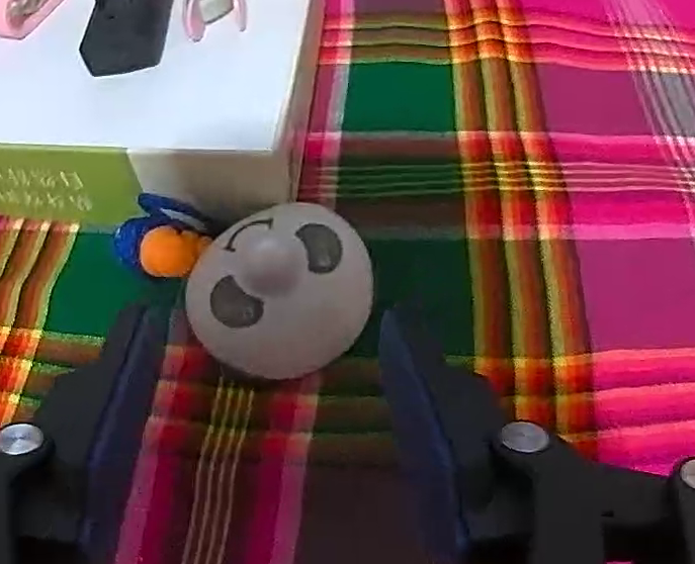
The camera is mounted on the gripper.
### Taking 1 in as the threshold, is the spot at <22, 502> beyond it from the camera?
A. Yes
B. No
A

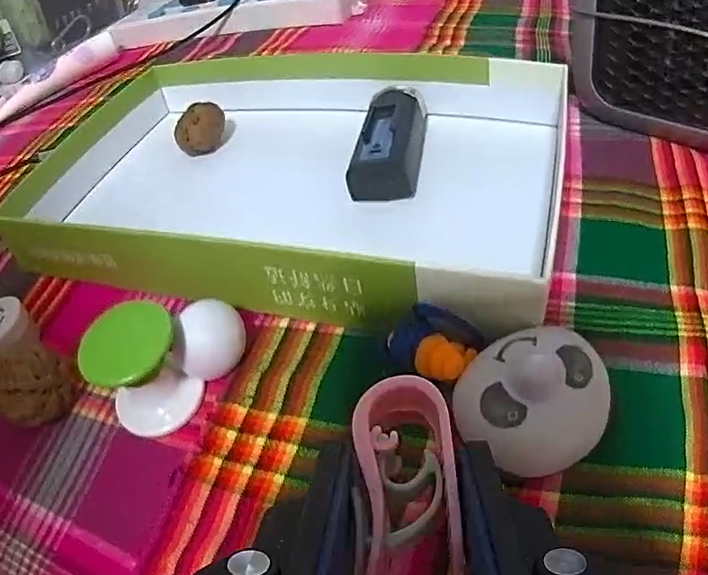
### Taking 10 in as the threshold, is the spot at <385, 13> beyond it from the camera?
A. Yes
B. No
A

